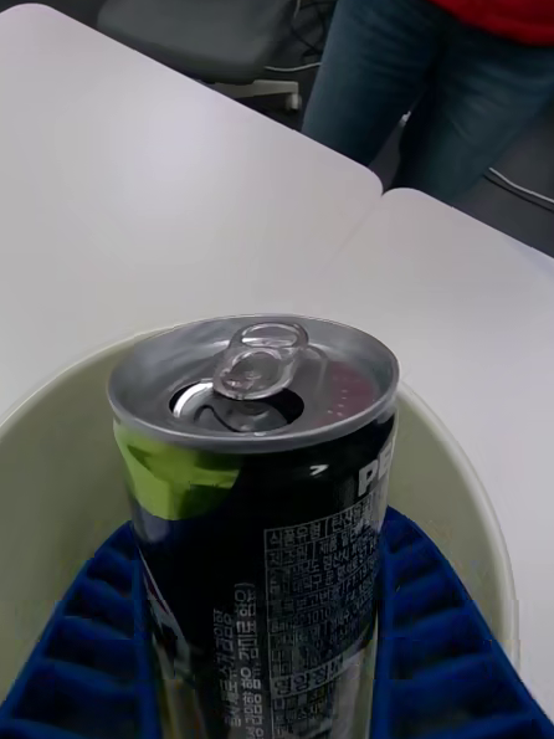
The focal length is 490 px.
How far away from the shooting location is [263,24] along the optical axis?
4.521ft

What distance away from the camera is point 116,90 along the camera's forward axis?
0.613 meters

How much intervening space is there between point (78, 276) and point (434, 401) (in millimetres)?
365

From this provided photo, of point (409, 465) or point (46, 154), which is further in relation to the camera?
point (46, 154)

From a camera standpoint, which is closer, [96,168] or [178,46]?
[96,168]

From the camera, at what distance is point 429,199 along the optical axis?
581 mm

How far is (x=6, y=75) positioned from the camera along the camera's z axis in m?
0.604

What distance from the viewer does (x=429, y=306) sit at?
505 mm

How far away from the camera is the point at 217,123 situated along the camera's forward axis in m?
0.603

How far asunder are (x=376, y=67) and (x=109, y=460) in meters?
0.794

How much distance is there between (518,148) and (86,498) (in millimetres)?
2174

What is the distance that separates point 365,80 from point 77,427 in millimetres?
812

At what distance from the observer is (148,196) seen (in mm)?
537

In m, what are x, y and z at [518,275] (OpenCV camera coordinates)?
(0.266, -0.104, 0.538)

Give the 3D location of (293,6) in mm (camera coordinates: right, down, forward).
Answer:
(51, -1101, 1455)

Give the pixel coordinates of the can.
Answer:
[261, 523]

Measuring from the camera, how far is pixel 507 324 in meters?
0.504

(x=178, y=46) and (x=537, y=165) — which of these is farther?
(x=537, y=165)
